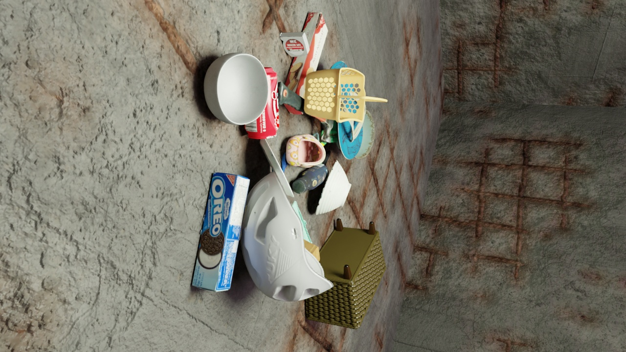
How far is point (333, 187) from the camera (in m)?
1.315
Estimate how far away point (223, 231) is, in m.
0.852
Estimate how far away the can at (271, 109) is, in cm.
94.5
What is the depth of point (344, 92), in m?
1.030
